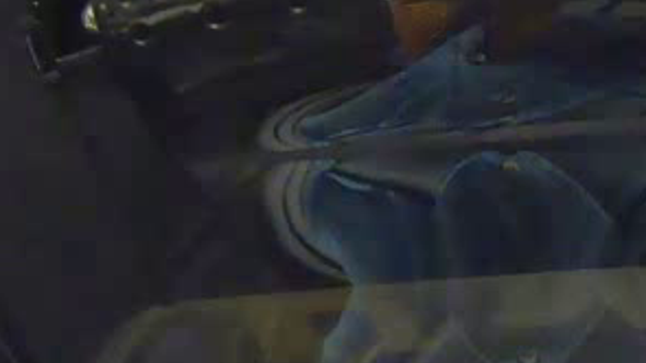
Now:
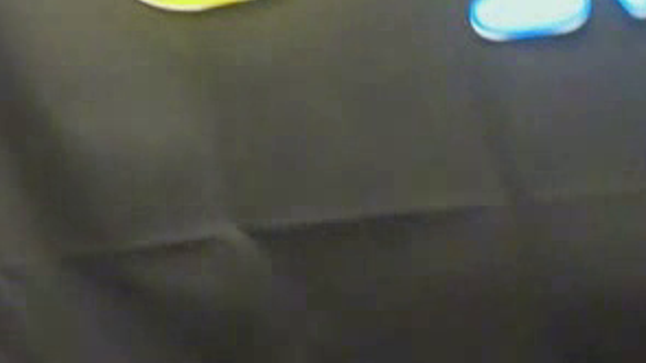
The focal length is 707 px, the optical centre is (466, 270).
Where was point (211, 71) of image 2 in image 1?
out of view
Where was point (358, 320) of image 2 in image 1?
hidden
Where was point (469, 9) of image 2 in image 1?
out of view
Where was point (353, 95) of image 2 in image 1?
out of view
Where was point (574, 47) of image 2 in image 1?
out of view
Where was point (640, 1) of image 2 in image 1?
out of view
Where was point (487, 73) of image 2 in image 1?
out of view
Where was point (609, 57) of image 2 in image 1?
out of view
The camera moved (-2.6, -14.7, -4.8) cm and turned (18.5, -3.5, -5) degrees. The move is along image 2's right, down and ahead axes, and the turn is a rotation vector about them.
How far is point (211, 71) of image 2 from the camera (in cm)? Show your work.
Same point in image 1: out of view, so can't triangulate
Estimated depth ≈ 68.2 cm
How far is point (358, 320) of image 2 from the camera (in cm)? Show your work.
Same point in image 1: hidden, so can't triangulate
Estimated depth ≈ 75.9 cm
